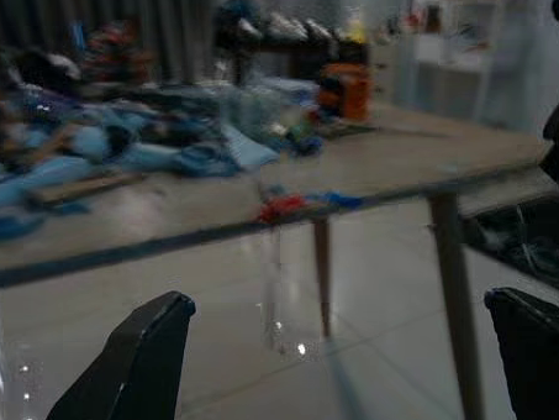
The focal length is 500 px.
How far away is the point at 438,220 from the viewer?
80.2 centimetres

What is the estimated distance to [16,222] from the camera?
481 mm

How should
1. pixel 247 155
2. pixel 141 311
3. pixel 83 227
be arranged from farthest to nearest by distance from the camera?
1. pixel 247 155
2. pixel 83 227
3. pixel 141 311

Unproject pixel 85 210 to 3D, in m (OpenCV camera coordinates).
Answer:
(-0.199, 0.001, 0.525)

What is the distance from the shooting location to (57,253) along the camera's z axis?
430 mm

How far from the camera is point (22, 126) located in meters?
0.81

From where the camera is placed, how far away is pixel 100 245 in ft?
1.45

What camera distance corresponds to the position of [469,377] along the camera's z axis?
0.85m

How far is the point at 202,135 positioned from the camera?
0.77 m

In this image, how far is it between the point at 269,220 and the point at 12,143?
0.47 metres

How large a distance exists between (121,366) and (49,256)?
1.277ft

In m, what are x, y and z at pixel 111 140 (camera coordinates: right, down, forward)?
(-0.228, -0.094, 0.698)

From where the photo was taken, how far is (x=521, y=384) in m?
0.09

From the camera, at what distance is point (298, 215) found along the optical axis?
0.53 m

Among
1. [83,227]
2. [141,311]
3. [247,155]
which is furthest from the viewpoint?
[247,155]

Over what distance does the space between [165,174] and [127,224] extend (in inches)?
6.69

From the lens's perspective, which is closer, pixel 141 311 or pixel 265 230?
pixel 141 311

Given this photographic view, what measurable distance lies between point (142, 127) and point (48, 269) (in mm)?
351

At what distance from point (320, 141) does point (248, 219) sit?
0.937 ft

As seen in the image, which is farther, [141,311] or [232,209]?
[232,209]

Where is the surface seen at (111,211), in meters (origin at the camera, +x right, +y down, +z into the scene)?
(-0.171, 0.003, 0.520)

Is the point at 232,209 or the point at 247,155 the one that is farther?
the point at 247,155

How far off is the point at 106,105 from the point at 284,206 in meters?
0.44
